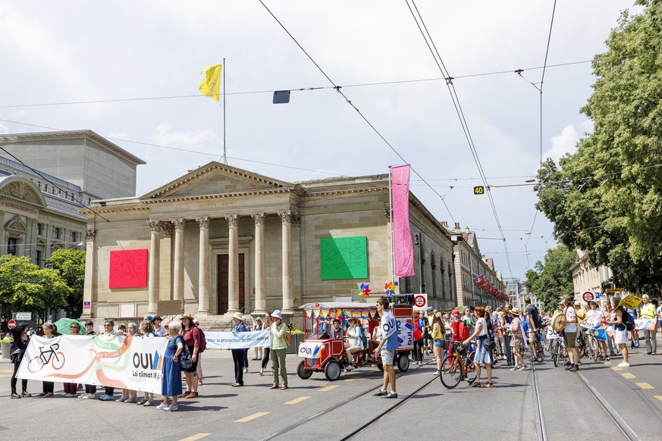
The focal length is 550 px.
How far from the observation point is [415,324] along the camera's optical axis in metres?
21.0

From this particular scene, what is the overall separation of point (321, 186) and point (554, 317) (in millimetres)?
26211

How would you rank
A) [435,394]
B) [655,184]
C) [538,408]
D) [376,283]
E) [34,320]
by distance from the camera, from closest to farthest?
[538,408] < [435,394] < [655,184] < [376,283] < [34,320]

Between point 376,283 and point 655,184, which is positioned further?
point 376,283

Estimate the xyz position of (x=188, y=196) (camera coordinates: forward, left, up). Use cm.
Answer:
(4138, 1065, 178)

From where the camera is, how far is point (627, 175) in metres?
23.5

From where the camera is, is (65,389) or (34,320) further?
(34,320)

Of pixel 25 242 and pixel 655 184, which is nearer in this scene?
pixel 655 184

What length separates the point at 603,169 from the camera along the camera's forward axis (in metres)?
26.0

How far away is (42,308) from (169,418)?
50.0 m

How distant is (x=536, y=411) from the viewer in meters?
9.53

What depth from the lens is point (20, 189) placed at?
6531 centimetres

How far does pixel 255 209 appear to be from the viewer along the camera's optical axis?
1572 inches

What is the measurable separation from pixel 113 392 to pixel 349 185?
27355 millimetres

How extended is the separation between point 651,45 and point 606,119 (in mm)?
3332

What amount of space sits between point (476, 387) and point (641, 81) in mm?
16473

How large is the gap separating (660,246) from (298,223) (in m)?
22.9

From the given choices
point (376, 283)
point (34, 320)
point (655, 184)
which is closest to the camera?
point (655, 184)

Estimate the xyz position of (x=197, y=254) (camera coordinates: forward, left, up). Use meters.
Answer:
(43.19, 10.41, -2.69)

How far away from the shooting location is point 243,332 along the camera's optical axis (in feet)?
56.8

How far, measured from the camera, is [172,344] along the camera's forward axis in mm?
11391

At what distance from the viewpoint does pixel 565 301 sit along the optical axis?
15.6 m

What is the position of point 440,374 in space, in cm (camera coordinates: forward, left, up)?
(1281, -253, -357)
